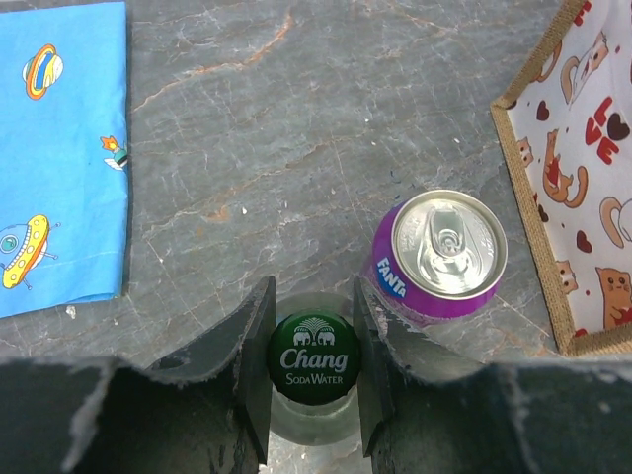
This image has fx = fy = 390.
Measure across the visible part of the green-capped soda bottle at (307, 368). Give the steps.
Physical span ≈ 1.6 cm
Endpoints: (269, 368), (359, 368)
Span in pixels = 359 - 269 = 90 px
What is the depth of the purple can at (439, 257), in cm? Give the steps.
Physical span ≈ 5.9 cm
Endpoints: (400, 204), (477, 308)
Span in pixels = √((477 - 400)² + (308 - 204)²) = 129 px
Depth = focal length · physical span / span in pixels = 390 · 5.9 / 129 = 17.8 cm
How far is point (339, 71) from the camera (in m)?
0.36
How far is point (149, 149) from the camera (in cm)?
32.2
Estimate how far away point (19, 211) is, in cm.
29.1
